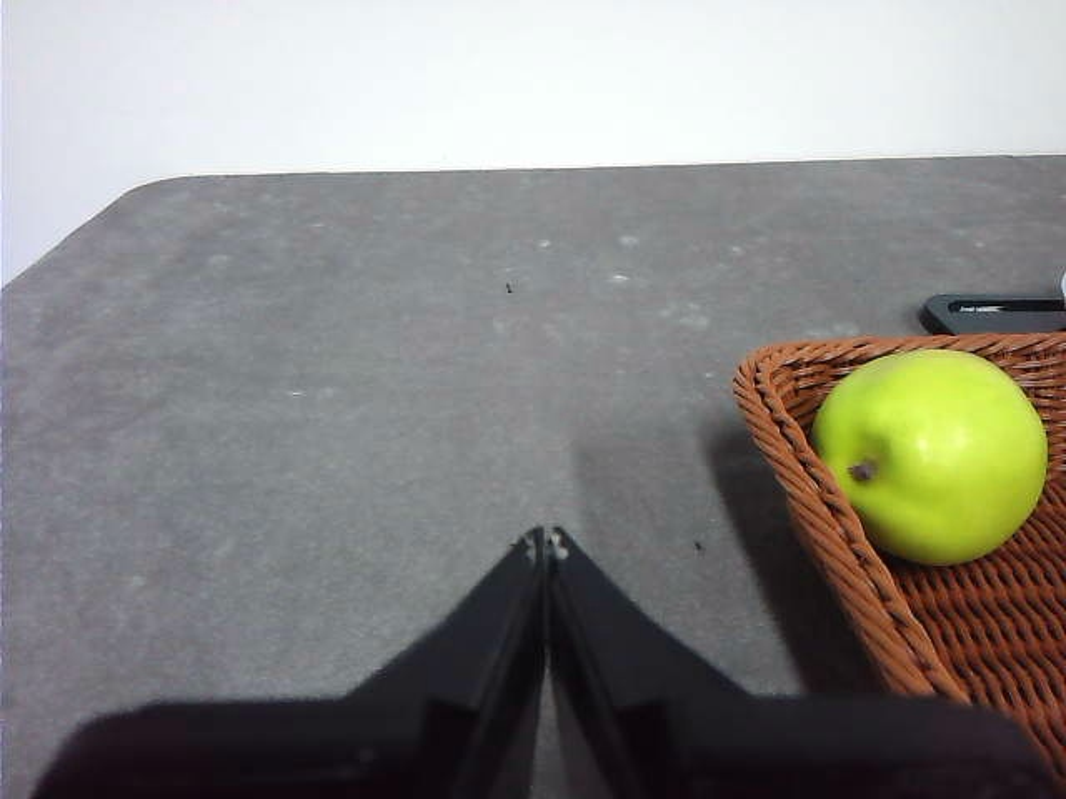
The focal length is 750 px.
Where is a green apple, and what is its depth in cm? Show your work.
Pixel: (931, 453)
Edge pixels: (878, 358), (1000, 544)
Apparent size = sqrt((1000 - 878)^2 + (544 - 358)^2) = 222 px
Real size ≈ 7.2 cm
Depth = focal length * real size / apparent size = 750 * 7.2 / 222 = 24.3 cm
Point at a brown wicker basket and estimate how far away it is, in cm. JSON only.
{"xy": [833, 516], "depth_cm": 22.5}
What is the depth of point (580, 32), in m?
0.688
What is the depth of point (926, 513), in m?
0.239
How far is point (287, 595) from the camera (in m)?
0.286
